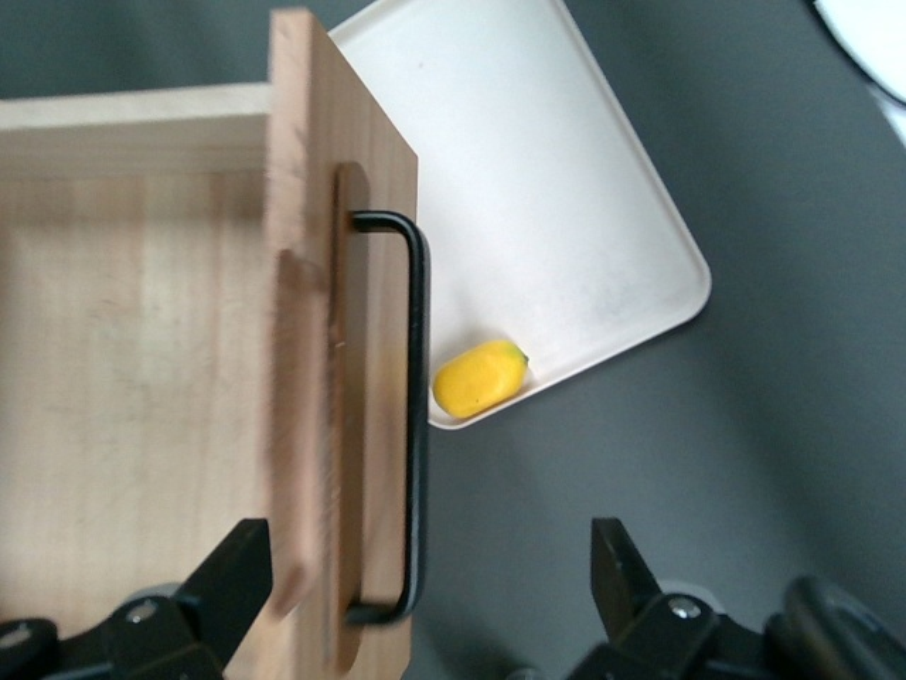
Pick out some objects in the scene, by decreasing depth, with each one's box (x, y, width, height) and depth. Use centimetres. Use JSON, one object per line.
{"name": "white tray", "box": [331, 0, 380, 429], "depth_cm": 46.8}
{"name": "yellow mango", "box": [433, 340, 95, 78], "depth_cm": 43.5}
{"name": "wooden drawer", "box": [0, 10, 416, 669], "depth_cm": 31.4}

